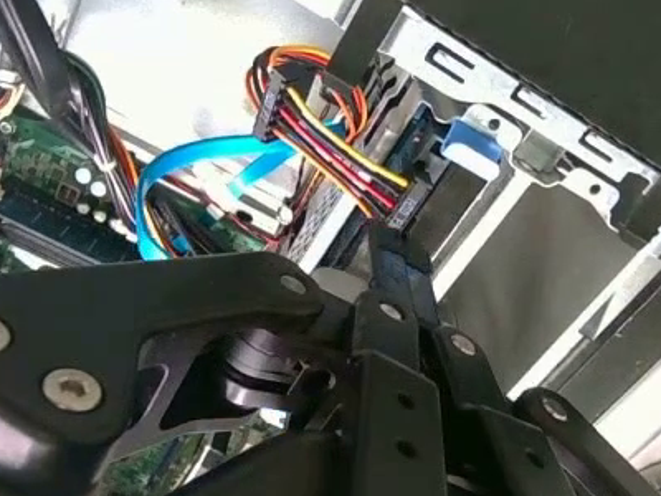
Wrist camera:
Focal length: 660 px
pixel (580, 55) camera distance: 16 cm
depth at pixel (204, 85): 34 cm
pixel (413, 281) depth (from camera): 15 cm
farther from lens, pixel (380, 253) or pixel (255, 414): pixel (380, 253)
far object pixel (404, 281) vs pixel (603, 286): pixel (603, 286)
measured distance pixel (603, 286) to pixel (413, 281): 8 cm
